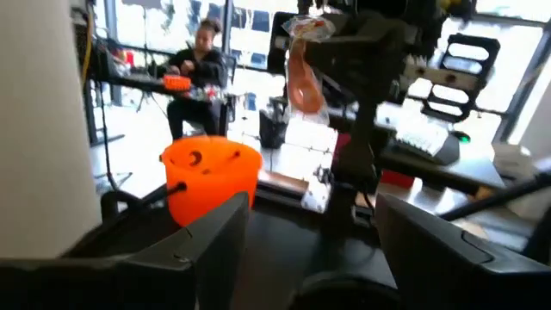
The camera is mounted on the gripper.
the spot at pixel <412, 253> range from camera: 7.6 cm
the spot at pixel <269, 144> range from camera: 317.9 cm
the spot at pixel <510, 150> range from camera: 267.6 cm
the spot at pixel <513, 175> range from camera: 264.8 cm
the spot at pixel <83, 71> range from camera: 192.2 cm
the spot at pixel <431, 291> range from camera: 6.8 cm
